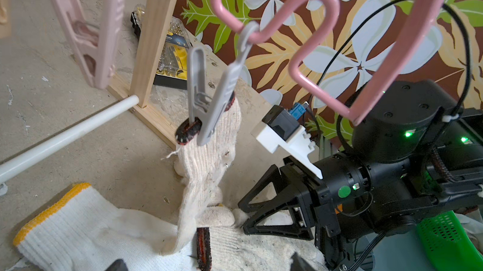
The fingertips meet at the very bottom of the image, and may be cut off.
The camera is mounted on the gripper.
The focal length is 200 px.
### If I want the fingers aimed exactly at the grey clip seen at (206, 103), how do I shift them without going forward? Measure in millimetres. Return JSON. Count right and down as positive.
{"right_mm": -3, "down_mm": -59}

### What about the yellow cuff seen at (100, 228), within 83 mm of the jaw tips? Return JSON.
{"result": false}

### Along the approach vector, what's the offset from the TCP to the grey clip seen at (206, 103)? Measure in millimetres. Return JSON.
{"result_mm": 60}

